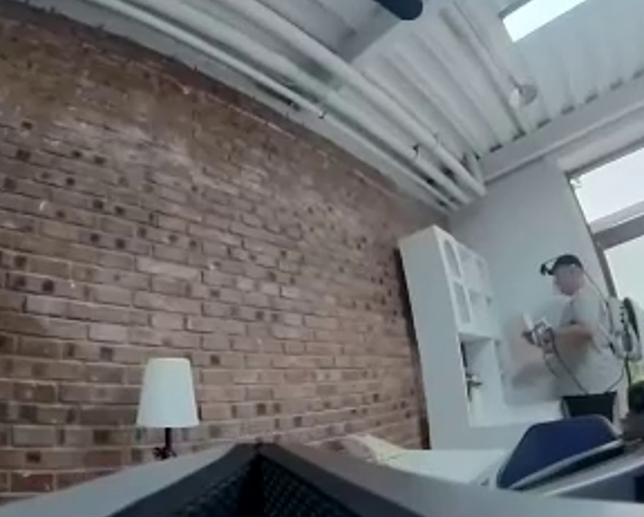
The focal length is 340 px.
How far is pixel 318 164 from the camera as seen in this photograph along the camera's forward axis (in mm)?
1975

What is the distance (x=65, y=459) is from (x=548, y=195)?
355.1 centimetres

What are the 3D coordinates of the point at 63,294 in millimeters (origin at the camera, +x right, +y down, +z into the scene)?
(-707, 91, 758)

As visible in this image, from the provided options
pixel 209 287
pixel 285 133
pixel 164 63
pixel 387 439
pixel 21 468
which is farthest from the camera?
pixel 285 133

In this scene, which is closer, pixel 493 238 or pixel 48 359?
pixel 48 359

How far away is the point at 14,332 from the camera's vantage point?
0.63m

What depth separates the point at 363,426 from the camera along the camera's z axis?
4.912ft

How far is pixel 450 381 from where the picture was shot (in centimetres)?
180.2

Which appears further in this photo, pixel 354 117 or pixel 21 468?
pixel 354 117

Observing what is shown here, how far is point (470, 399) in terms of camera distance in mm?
2089

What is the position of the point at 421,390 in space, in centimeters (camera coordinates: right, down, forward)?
(62.4, 78.5, 199.3)

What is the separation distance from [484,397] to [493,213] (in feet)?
5.38

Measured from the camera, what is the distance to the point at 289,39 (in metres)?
1.43

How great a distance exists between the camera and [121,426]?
0.75 meters

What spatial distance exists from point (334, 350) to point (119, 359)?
948 mm

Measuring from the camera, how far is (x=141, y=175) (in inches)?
42.62

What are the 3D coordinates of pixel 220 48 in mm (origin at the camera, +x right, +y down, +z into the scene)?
(-428, -988, 1400)

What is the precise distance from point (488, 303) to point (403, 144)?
130.9 centimetres

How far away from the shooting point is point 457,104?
2.55m

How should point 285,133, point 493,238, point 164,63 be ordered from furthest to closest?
point 493,238 > point 285,133 > point 164,63

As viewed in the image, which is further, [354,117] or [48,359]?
[354,117]

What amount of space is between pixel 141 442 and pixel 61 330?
39.4 centimetres

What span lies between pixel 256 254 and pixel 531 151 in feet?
9.19
